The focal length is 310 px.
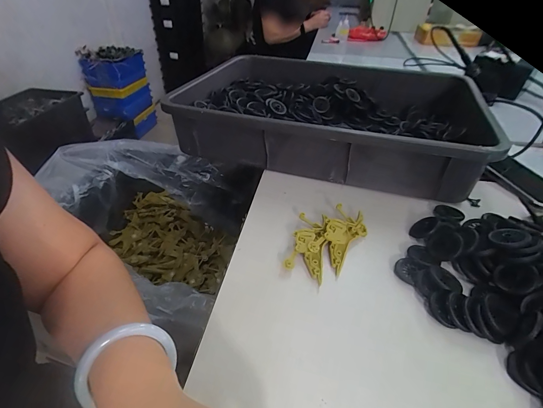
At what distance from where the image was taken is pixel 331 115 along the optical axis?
25.01 inches

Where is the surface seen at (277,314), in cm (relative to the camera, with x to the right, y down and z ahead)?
(0.6, 11.2, 31.0)

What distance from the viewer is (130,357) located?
0.695ft

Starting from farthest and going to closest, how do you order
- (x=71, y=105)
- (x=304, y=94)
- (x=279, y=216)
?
(x=71, y=105) → (x=304, y=94) → (x=279, y=216)

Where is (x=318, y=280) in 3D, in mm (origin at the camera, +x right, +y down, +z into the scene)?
(52, 84, 337)

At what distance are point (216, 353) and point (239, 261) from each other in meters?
0.114

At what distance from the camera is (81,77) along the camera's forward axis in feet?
6.378

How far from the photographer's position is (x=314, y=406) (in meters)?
0.242

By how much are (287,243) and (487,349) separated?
22.3 centimetres

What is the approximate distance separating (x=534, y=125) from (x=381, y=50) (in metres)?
0.769

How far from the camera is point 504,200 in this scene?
452 mm

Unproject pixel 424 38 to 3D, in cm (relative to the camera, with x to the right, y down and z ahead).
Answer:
(62.5, -67.8, 125.0)

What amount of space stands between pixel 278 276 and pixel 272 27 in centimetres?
188.0

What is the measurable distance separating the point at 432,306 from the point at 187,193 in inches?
24.34

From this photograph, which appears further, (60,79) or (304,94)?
(60,79)

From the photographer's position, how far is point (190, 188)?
0.779m

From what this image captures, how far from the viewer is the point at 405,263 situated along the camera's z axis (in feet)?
1.157

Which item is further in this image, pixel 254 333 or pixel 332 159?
pixel 332 159

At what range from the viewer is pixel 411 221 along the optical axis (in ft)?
1.337

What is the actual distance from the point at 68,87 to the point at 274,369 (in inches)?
80.27

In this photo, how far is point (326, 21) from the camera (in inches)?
60.46

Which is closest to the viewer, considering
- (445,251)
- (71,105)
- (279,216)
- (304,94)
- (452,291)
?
(452,291)

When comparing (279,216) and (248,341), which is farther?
(279,216)
